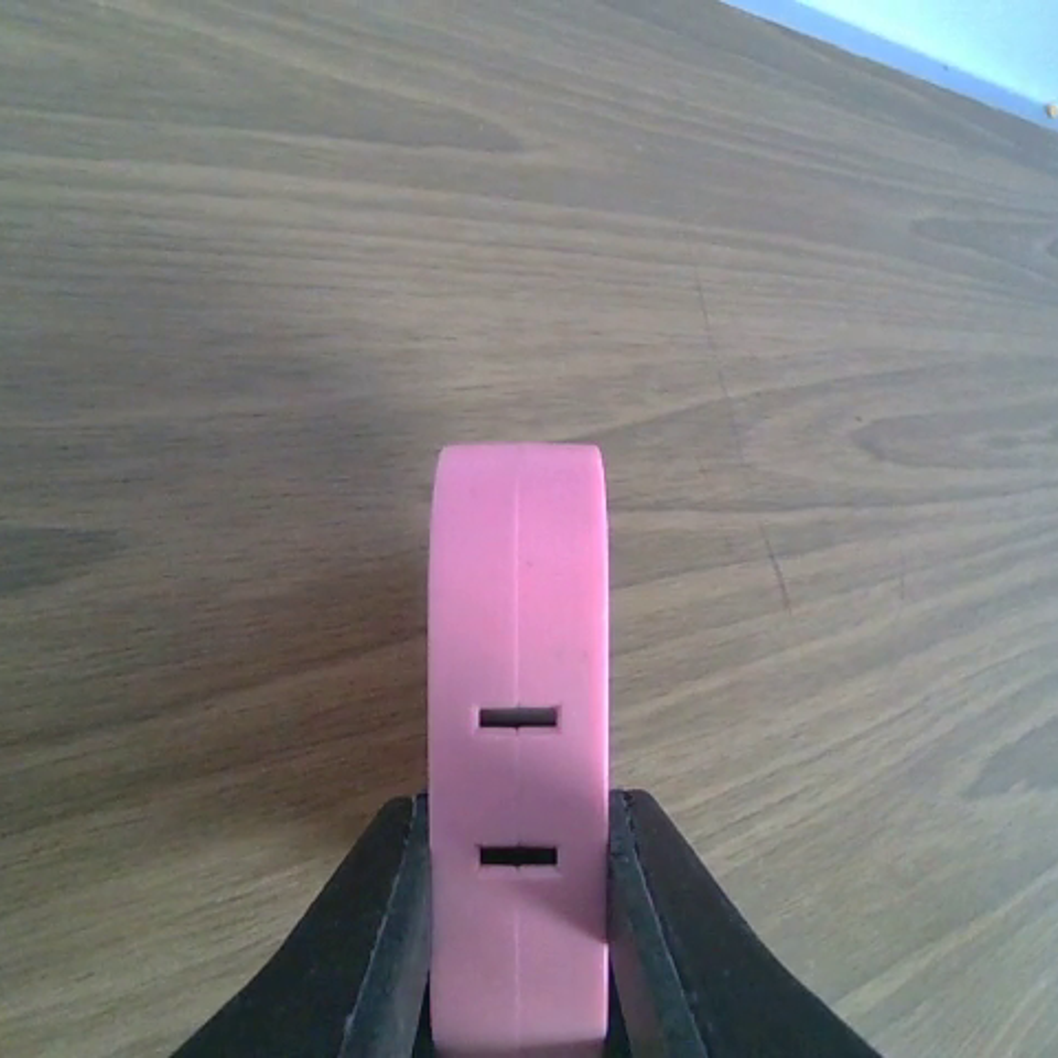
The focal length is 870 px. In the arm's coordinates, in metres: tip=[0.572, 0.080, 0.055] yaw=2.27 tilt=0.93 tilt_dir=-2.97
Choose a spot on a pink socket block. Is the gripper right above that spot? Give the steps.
Pink socket block: pixel (521, 783)
Where the gripper would land: (521, 848)
Error right in the picture ≈ -0.012 m
Error up in the picture ≈ 0.006 m
Picture right, in the arm's axes = (cos(yaw), sin(yaw)) = (cos(2.27), sin(2.27)) = (-0.644, 0.765)
Picture up, in the arm's axes = (-sin(yaw), cos(yaw)) = (-0.765, -0.644)
Move = error right · picture right + error up · picture up = -0.012 · (-0.644, 0.765) + 0.006 · (-0.765, -0.644) = (0.003, -0.013) m
New position = tip + move = (0.572, 0.080) + (0.003, -0.013) = (0.575, 0.067) m
Distance to move = √(0.003² + (-0.013)²) = 0.013 m
Lined up (within 0.02 m)? 0.013 < 0.02, so yes
